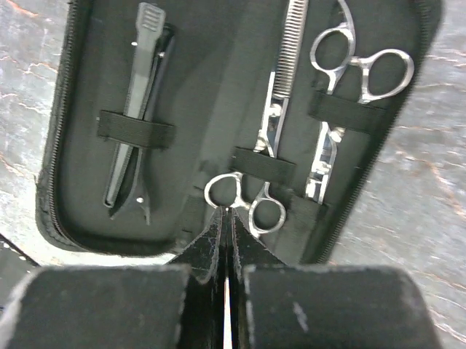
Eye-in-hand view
Which direction would be a mistaken instruction for sliding from the black strap near 136,132 over to the zip near 329,243 in this image, right or left?
Answer:
Left.
If the black strap near 136,132 started tipping sideways toward the zip near 329,243, which side of the black strap near 136,132, left or right as the camera sees it, would need a brace?
Answer:
Right.
